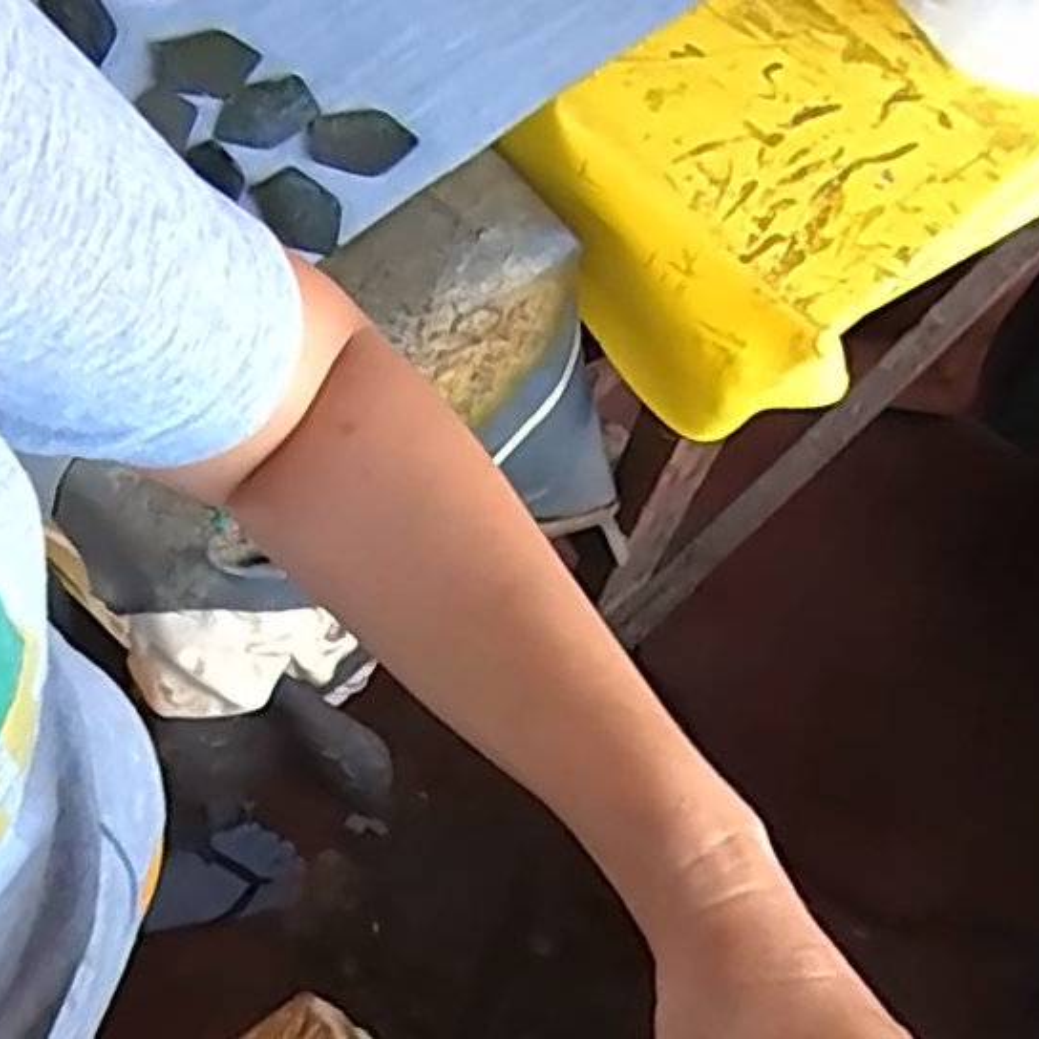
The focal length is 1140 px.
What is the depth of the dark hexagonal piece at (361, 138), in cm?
59.0
